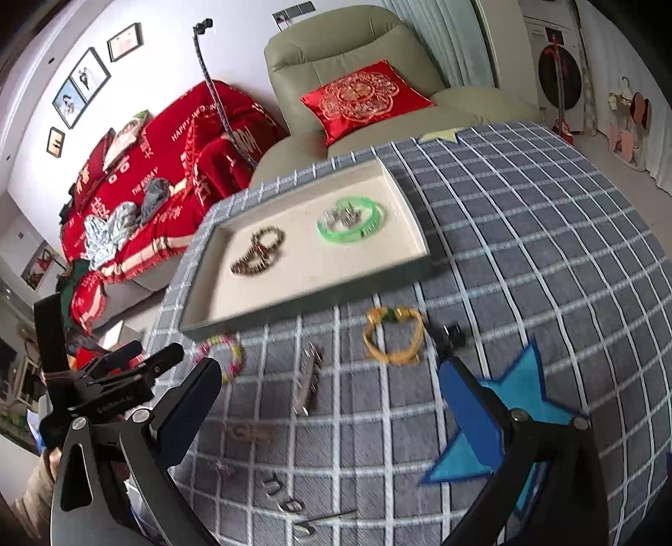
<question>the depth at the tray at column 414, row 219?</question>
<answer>Roughly 23.4 centimetres.</answer>
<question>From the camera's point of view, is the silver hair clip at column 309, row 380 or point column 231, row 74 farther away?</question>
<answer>Point column 231, row 74.</answer>
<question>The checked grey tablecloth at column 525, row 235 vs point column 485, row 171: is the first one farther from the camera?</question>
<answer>No.</answer>
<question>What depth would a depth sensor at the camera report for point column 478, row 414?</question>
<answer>Roughly 6.9 centimetres.</answer>
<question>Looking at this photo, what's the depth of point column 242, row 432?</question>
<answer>Roughly 20.2 centimetres.</answer>
